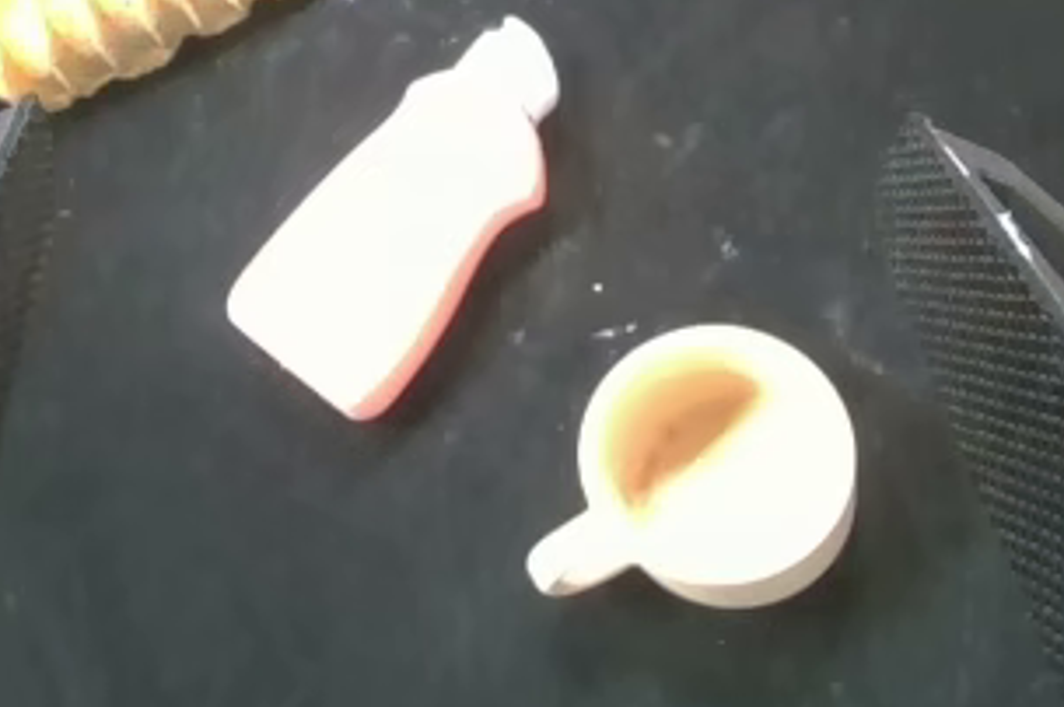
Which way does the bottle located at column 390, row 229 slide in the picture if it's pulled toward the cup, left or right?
right
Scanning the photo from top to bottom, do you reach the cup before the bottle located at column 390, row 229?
no
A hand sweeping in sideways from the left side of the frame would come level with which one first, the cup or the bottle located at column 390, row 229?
the bottle
